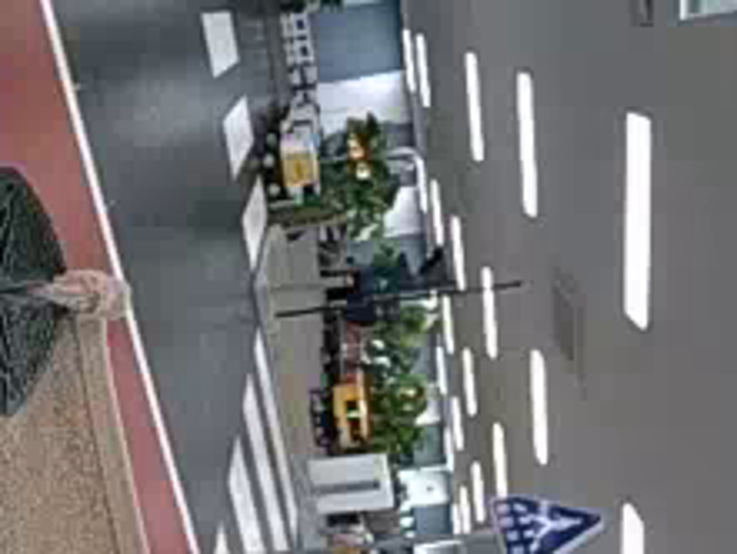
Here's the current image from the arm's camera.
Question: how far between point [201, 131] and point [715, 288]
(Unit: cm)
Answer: 371.9 centimetres.

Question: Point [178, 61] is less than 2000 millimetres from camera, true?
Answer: No.

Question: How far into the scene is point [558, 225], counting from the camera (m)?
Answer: 6.021 metres.

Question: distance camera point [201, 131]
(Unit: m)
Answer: 5.525 metres.

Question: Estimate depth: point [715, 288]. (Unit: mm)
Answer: 3572 millimetres.

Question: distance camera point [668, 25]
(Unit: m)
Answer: 3.644 metres.

